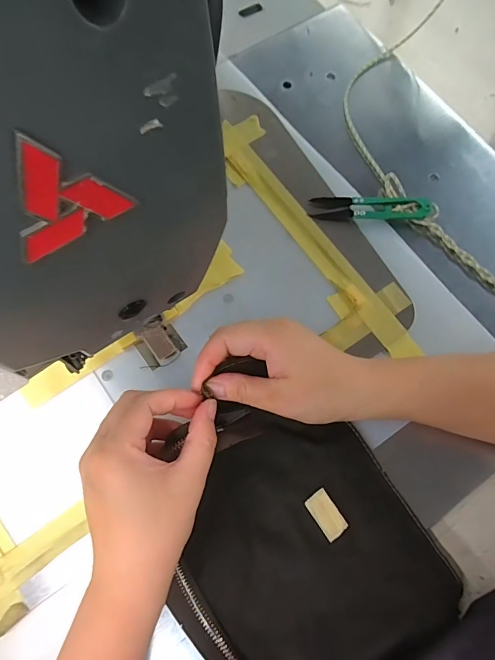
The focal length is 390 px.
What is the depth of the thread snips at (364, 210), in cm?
35.4
